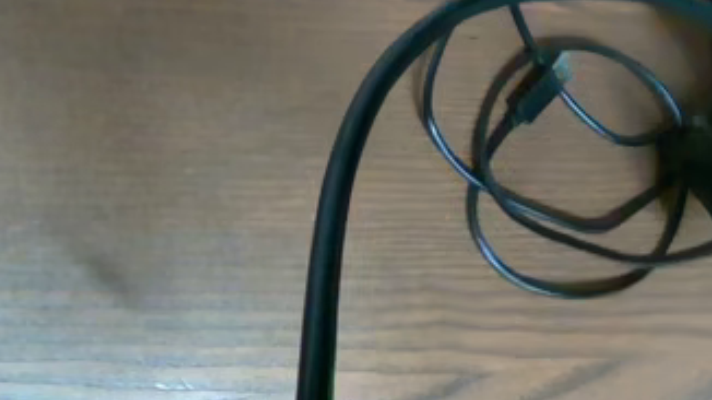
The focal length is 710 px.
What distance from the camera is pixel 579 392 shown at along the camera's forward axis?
0.362 m

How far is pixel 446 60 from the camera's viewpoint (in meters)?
0.349

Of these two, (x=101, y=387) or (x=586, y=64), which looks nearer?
(x=101, y=387)

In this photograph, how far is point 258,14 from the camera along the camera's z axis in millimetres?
319

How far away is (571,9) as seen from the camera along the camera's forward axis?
0.375 meters

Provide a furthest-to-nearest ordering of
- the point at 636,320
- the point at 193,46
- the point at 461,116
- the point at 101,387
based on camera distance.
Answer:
the point at 636,320 → the point at 461,116 → the point at 193,46 → the point at 101,387

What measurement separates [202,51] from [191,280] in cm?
10.0

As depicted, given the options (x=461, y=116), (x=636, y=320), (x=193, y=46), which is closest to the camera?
(x=193, y=46)

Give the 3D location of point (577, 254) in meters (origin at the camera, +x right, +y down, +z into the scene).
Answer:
(0.112, 0.028, 0.367)

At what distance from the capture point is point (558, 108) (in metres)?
0.369

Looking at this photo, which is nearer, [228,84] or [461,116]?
[228,84]

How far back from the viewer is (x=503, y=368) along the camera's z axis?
34.8cm

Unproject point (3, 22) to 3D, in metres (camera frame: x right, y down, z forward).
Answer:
(-0.145, -0.073, 0.281)

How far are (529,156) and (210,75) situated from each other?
163mm

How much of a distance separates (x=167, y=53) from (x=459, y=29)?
0.143 metres

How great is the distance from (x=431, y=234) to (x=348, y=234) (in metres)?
0.040

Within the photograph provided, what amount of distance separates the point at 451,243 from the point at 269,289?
3.57 inches

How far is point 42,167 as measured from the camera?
28.3 centimetres

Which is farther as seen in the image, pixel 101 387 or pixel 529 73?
pixel 529 73

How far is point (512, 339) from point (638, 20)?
0.607 ft

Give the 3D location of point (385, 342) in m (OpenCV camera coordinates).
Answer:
(0.013, 0.065, 0.329)

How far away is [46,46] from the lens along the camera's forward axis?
287 millimetres

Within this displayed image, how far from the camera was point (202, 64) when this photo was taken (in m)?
0.308
